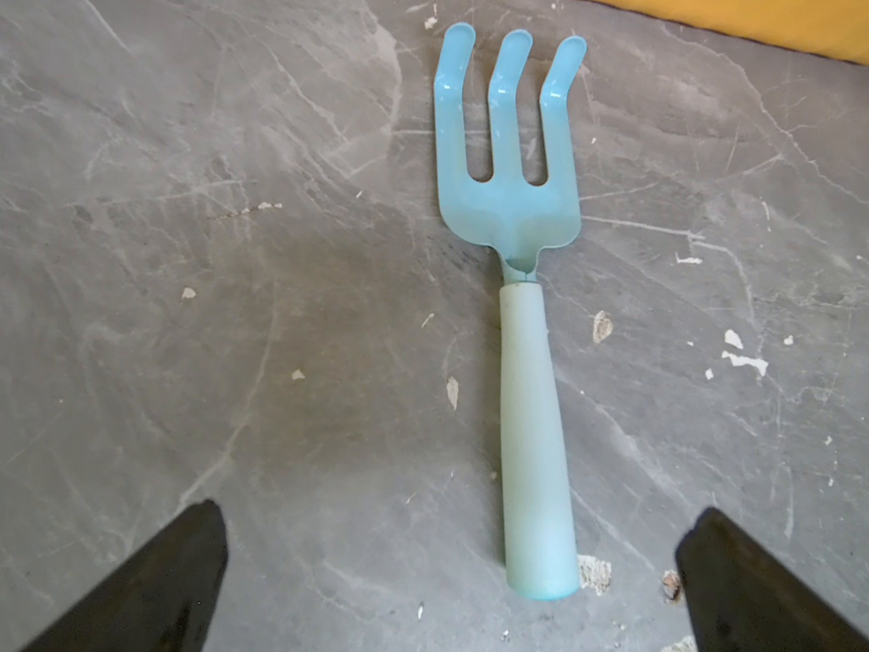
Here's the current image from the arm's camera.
> sideways and vertical correction to aim the gripper at the pale-blue metal hand rake near <514, 216>?
3.0 centimeters to the right and 1.1 centimeters up in the gripper frame.
> Would a 24 centimeters advance of the TCP along its approach vector fall short of the pale-blue metal hand rake near <514, 216>?
No
